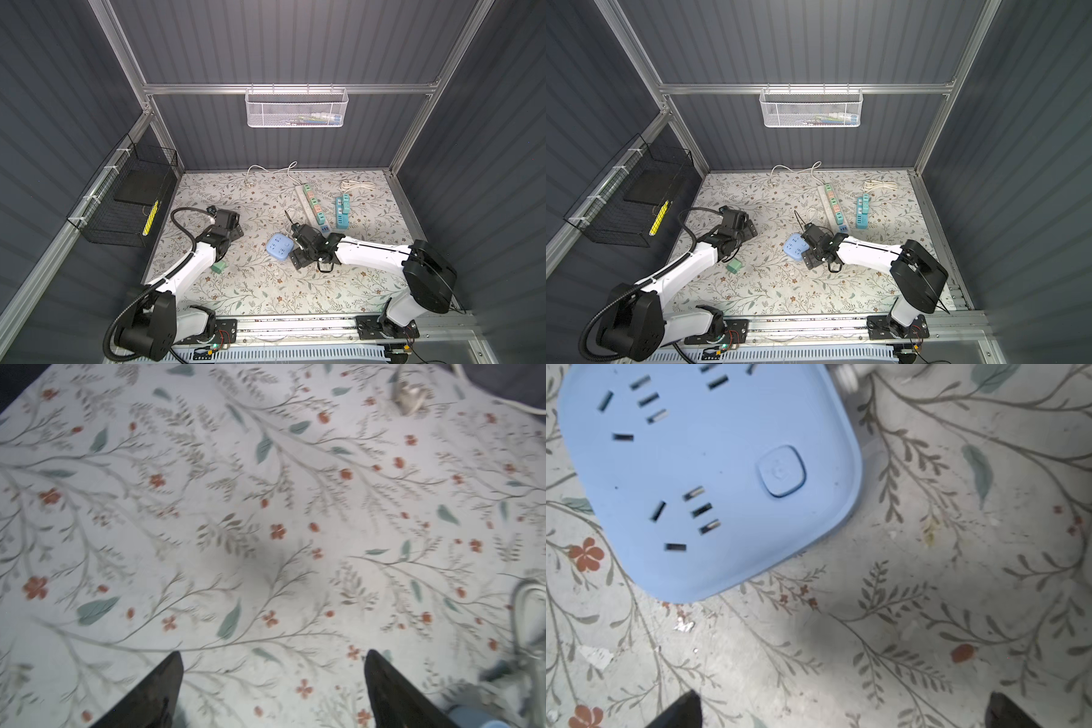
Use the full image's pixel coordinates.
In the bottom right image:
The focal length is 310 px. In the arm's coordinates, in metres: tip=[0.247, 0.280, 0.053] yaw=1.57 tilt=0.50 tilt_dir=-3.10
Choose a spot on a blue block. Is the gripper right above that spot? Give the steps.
Blue block: at (709, 444)
Where the gripper would land: (844, 656)
Error right in the image: about -0.048 m
Error up in the image: about 0.082 m
Image right, in the arm's axes = (cos(yaw), sin(yaw)) = (cos(1.57), sin(1.57)) = (0.001, 1.000)
Image up, in the arm's axes = (-sin(yaw), cos(yaw)) = (-1.000, 0.001)
Move = error right * image right + error up * image up = -0.048 * (0.001, 1.000) + 0.082 * (-1.000, 0.001) = (-0.082, -0.048) m
Target = tip + move = (0.247, 0.280) + (-0.082, -0.048) = (0.165, 0.232) m
Length of the move = sqrt((-0.082)^2 + (-0.048)^2) = 0.095 m
Lined up (within 0.02 m)? 0.095 >= 0.02, so no
